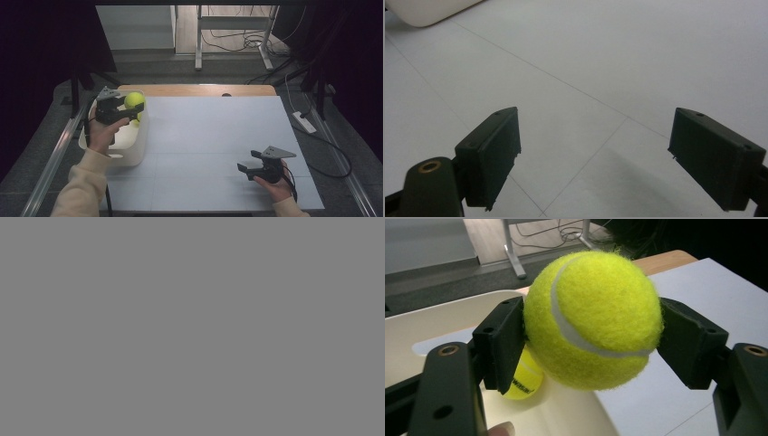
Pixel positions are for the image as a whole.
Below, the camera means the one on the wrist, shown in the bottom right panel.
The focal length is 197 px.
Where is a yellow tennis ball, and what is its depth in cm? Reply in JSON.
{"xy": [593, 317], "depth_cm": 8.3}
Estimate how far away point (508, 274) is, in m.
1.60
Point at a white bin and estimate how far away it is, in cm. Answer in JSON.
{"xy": [425, 328], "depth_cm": 19.9}
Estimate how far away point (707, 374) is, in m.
0.08
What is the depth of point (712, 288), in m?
0.50
